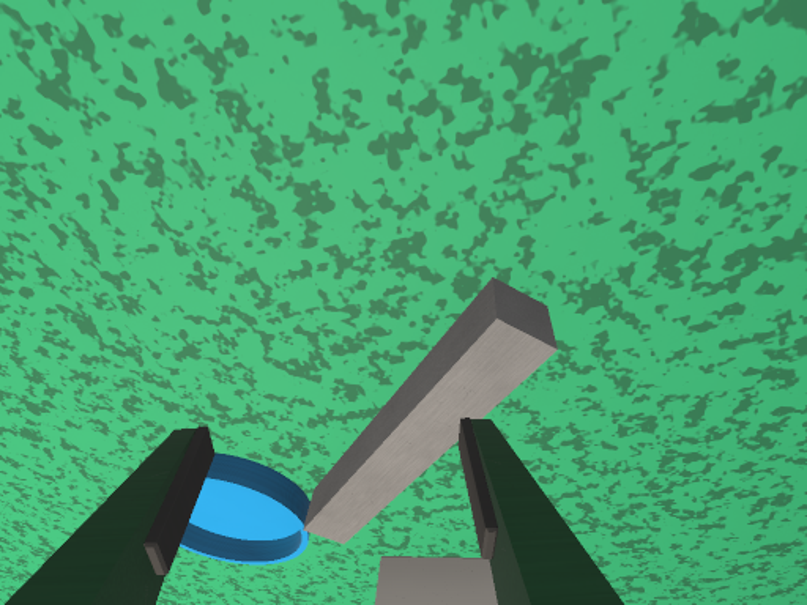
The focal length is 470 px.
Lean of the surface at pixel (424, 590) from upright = 0°
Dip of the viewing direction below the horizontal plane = 52°
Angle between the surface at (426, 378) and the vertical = 0°
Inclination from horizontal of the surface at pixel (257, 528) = 0°
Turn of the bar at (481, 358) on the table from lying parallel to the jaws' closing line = 62°
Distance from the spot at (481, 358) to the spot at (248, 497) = 18.7 cm
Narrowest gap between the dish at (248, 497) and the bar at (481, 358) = 0.6 cm
